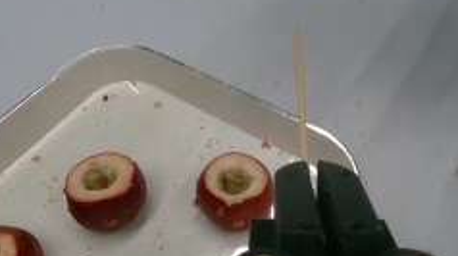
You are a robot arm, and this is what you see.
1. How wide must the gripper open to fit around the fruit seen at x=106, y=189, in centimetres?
approximately 2.9 cm
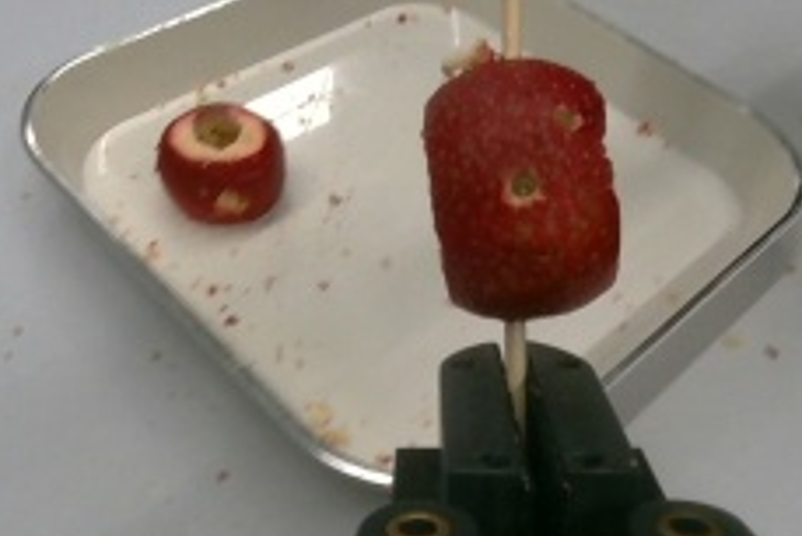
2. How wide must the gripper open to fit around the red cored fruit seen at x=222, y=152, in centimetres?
approximately 2.7 cm
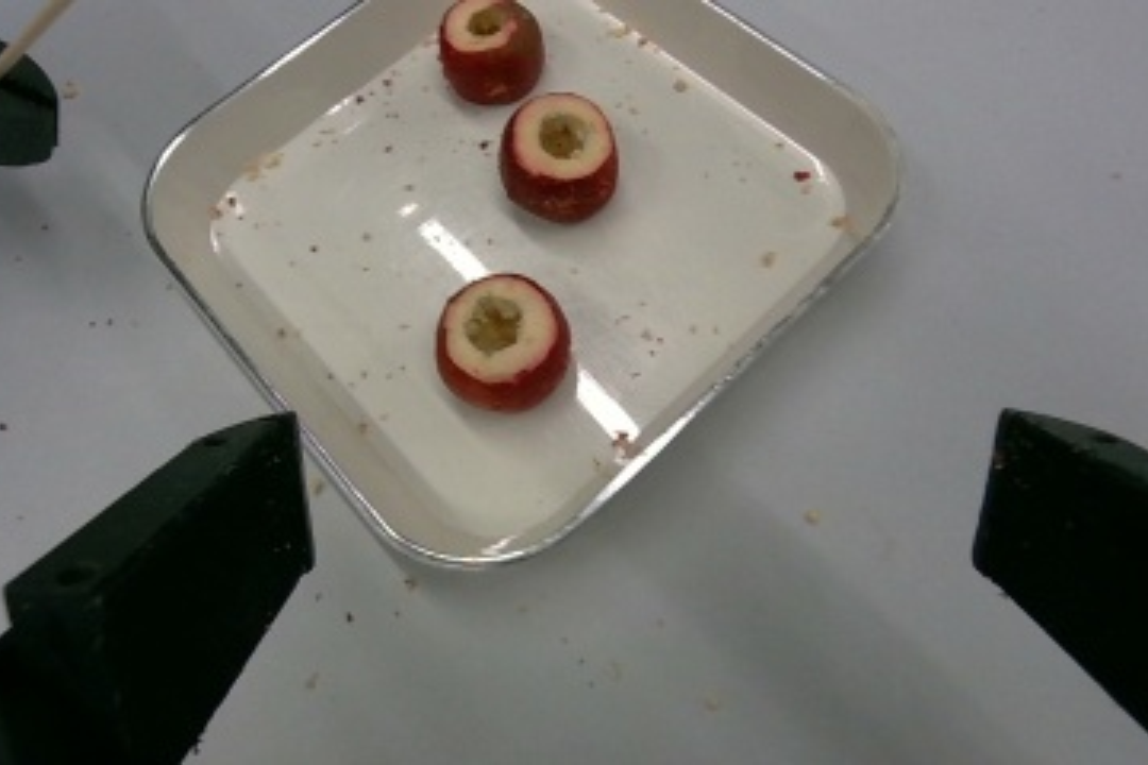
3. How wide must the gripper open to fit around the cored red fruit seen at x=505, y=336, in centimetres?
approximately 2.8 cm
